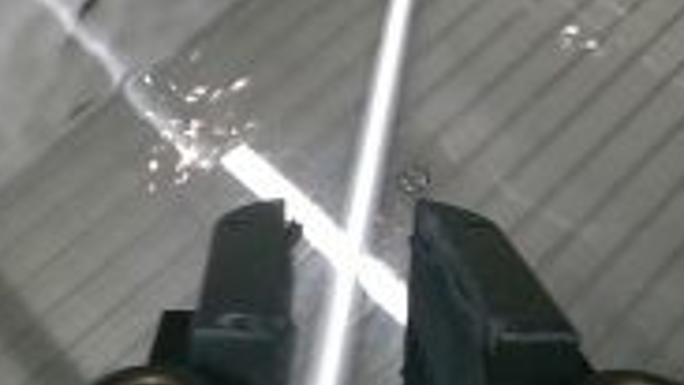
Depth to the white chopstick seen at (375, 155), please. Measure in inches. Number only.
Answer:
8.2
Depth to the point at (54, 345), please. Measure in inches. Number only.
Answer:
7.3
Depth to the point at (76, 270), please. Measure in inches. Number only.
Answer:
7.6
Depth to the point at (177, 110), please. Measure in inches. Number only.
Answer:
8.4
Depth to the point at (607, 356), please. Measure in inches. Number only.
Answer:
7.4
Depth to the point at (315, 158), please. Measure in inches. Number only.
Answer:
8.2
